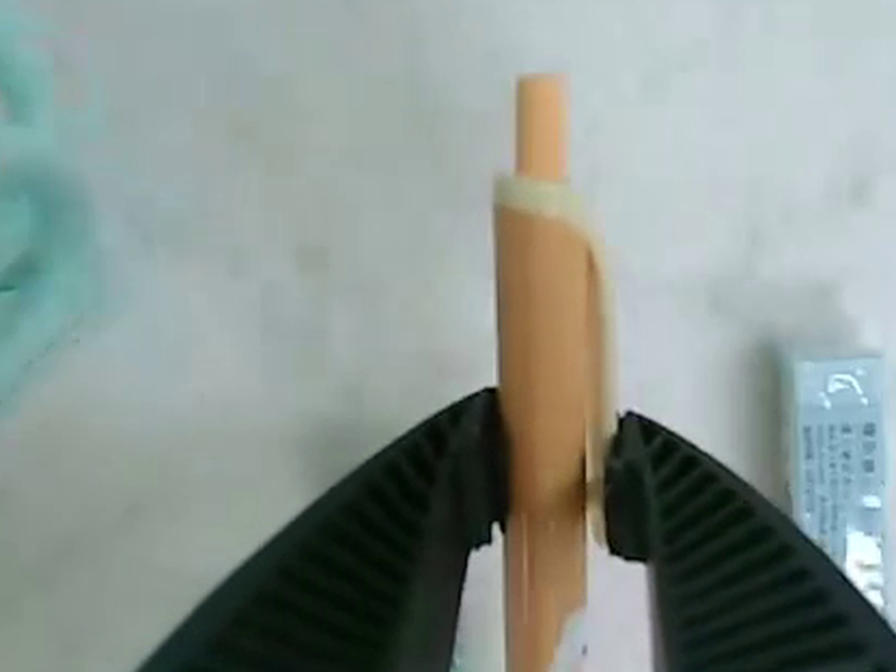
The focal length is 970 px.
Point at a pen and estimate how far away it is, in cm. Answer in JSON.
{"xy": [539, 261], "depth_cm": 12.1}
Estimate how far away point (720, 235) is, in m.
0.18
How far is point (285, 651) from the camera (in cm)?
8.6
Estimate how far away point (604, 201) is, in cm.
18.2
